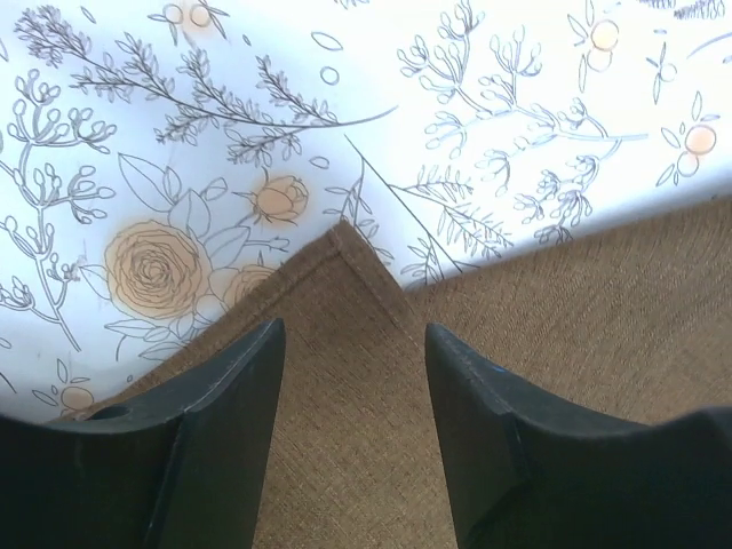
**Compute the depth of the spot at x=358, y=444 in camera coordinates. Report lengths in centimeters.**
19.8 cm.

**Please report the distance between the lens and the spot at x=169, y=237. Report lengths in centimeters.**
17.0 cm.

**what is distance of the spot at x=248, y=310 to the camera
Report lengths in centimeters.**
17.9 cm.

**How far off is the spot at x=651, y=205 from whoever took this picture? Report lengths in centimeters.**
18.0 cm.

